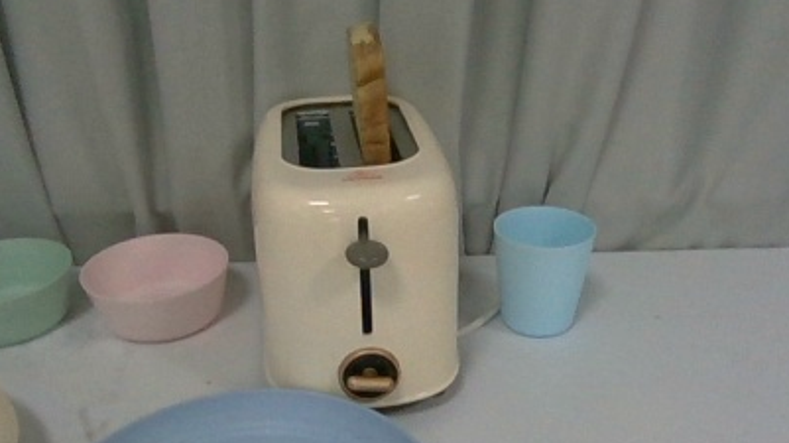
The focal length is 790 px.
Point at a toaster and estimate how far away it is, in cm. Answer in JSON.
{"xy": [357, 243], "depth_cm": 45.6}
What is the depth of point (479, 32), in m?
0.605
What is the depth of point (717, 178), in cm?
68.1
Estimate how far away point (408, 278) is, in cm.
48.2
